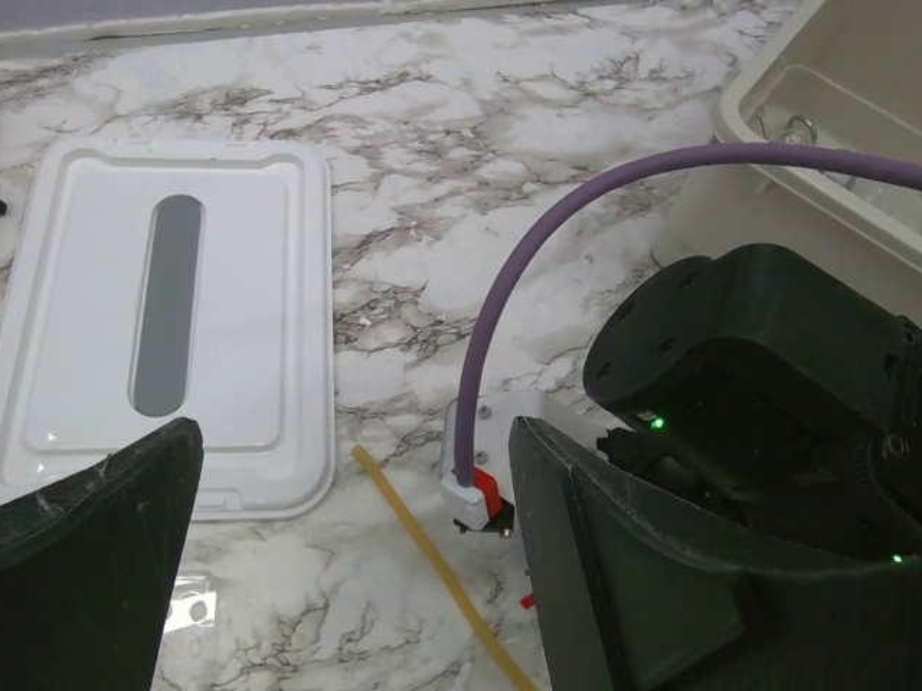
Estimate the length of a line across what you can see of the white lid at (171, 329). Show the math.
Actual size ≈ 21.0 cm
Edge pixels: (0, 325), (329, 333)
Apparent size = sqrt((329 - 0)^2 + (333 - 325)^2) = 329 px
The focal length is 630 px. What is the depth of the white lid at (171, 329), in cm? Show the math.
Distance from the camera = focal length * actual size / apparent size = 630 * 21.0 / 329 = 40.2 cm
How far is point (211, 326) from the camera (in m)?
0.410
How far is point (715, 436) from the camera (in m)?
0.182
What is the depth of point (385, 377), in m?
0.423
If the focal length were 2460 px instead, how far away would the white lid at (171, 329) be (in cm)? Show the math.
Distance from the camera = focal length * actual size / apparent size = 2460 * 21.0 / 329 = 157.0 cm
